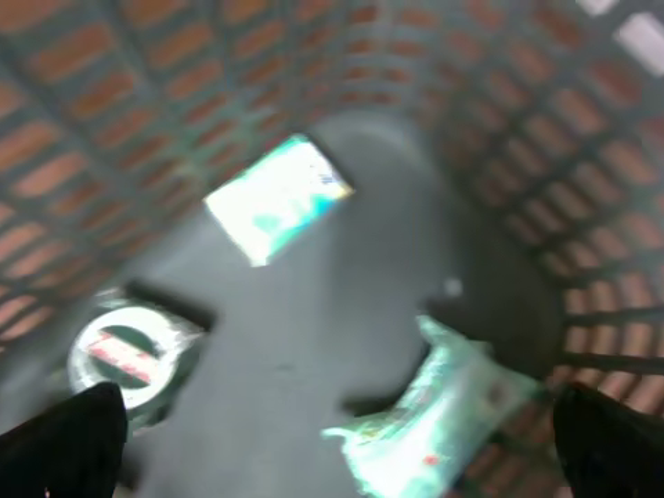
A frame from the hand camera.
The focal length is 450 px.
Input: How far apart are the spot at pixel (x=352, y=264) and the spot at pixel (x=493, y=26) in real space, point to point? Reply in plain English.
Output: It comes to 161 mm.
Input: Is the distance from the camera to the spot at pixel (x=388, y=469) smaller than the distance from the camera to the spot at pixel (x=352, y=264)? Write 1 for yes and 0 for no.
Output: 1
Input: Find the distance between the spot at pixel (x=235, y=328) and the camera. Reply in plain English.
Output: The camera is 288 mm from the spot at pixel (x=235, y=328).
Input: From where this photo was taken, how far away is the spot at pixel (x=491, y=245)? Reply in plain English.
Output: I'd say 316 mm.
